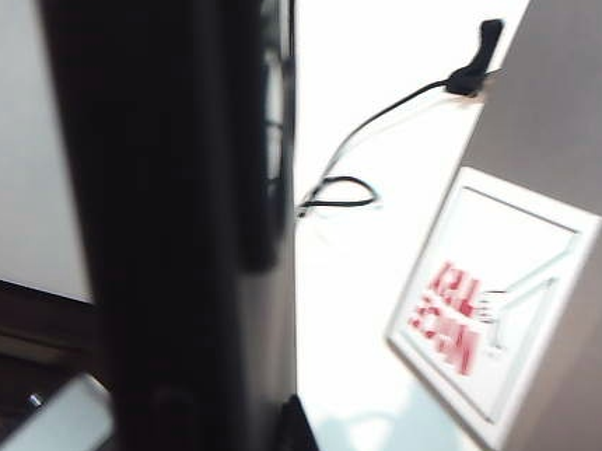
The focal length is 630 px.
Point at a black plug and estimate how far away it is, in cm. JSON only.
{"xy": [465, 81], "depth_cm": 35.5}
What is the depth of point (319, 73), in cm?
62.7
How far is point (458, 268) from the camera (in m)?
0.286
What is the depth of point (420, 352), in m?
0.288
